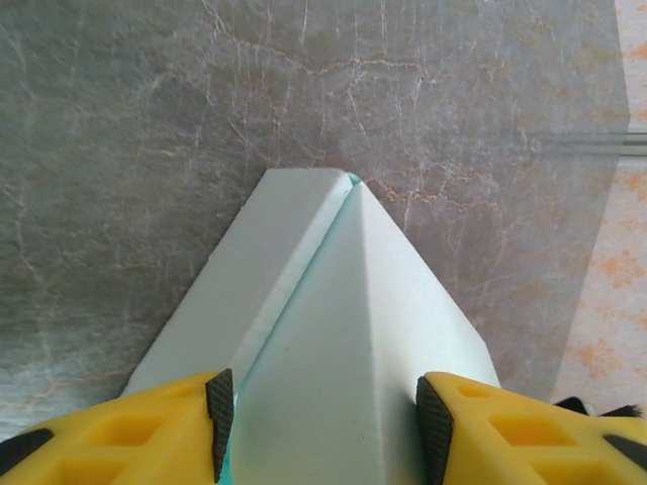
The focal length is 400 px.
From where the camera sits, does the spot at (346, 220) lie nearer than the spot at (78, 430)?
Answer:
no
How far back from the lens is the spot at (98, 427)?
Answer:
Along the camera's viewing axis, the spot at (98, 427) is 6.7 cm out.
how far between the spot at (98, 427) and the spot at (169, 348)
Answer:
The vector from the spot at (98, 427) to the spot at (169, 348) has a length of 5.3 cm.
For this image, determine the depth of the spot at (619, 281).
Answer:
The spot at (619, 281) is at a depth of 60.0 cm.
What is the true 3D distance from the spot at (276, 190) to the spot at (619, 281)?
Answer:
The distance of the spot at (276, 190) from the spot at (619, 281) is about 66.7 cm.
Say the depth of the spot at (273, 441).
Answer:
The spot at (273, 441) appears at a camera distance of 9.5 cm.
Calculate the distance from the spot at (273, 441) to the spot at (78, 430).
Answer:
The spot at (273, 441) and the spot at (78, 430) sit about 4.5 cm from each other.
Depth reading at the spot at (276, 190)?
Answer:
The z-distance from the camera to the spot at (276, 190) is 13.5 cm.
